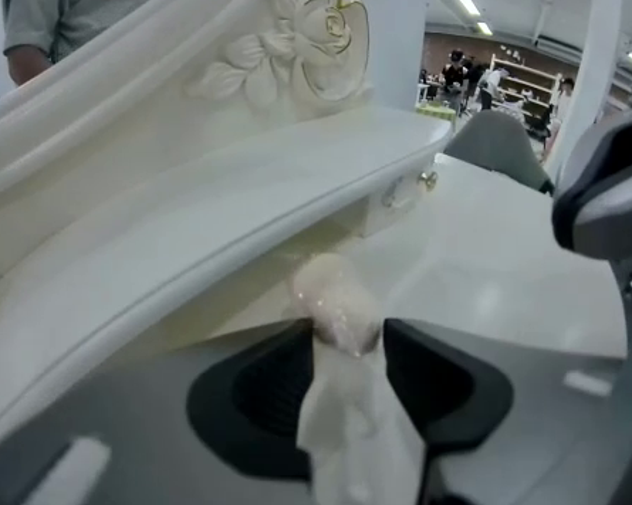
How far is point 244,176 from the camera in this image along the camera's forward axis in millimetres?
134

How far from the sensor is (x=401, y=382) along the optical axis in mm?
86

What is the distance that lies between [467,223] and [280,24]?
0.951 ft

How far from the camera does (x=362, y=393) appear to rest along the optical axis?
12.6 centimetres

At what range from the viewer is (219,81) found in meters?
0.131

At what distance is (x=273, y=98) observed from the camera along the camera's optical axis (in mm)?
169

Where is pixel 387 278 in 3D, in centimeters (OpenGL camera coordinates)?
(6.1, -2.4, -18.0)

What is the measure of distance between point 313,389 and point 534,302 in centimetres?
20.2

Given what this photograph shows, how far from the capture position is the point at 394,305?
6.44 inches

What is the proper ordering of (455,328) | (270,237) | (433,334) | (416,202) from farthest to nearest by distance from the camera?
(416,202)
(455,328)
(270,237)
(433,334)

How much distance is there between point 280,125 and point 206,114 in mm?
75

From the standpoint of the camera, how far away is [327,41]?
144 millimetres

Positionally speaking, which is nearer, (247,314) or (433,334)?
(433,334)

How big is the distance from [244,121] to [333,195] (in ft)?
0.402

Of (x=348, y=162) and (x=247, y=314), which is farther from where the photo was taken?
(x=247, y=314)

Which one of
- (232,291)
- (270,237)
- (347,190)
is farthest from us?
(232,291)

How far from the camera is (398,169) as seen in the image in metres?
0.146

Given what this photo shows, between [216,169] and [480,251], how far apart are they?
0.257m

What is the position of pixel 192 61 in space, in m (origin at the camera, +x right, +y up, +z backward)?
(-0.093, 0.128, -0.105)

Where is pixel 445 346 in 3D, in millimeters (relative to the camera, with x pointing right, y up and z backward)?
(43, -34, -64)

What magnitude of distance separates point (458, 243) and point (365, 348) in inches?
6.66

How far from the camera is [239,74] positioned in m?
0.137

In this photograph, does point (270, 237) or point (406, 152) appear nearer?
point (270, 237)
